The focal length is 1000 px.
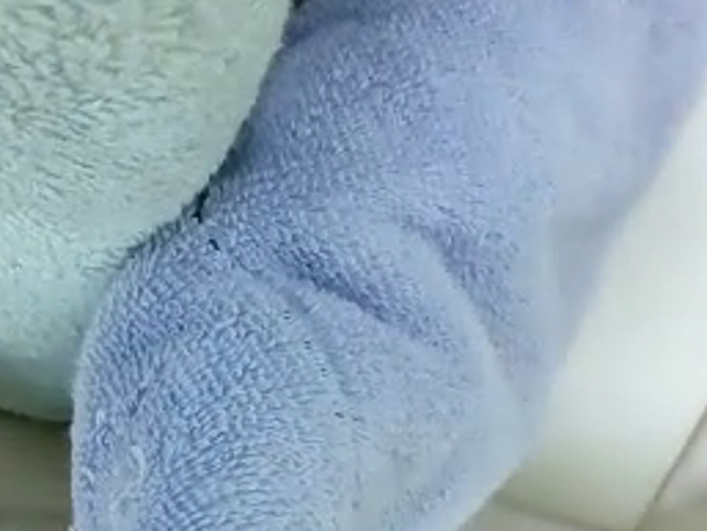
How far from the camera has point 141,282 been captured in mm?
125

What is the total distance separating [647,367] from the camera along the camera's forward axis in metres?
0.282

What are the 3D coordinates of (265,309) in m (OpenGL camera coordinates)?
(-0.011, -0.005, -0.121)

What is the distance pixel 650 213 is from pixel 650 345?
40 mm

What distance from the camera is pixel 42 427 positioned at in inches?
10.20

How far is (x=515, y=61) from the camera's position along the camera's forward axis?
148mm

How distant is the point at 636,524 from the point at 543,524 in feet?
0.115

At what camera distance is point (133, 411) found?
0.117 m

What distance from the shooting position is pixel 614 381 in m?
0.283

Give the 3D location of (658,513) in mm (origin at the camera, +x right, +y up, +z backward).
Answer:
(96, -74, -294)

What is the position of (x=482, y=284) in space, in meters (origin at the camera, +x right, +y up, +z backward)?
(0.019, -0.003, -0.143)

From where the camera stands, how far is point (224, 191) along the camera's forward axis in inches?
5.18

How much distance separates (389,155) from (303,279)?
0.023m

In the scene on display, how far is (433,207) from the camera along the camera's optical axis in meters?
0.139

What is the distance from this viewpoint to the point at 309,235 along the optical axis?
0.129 m

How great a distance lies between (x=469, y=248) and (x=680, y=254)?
0.149m
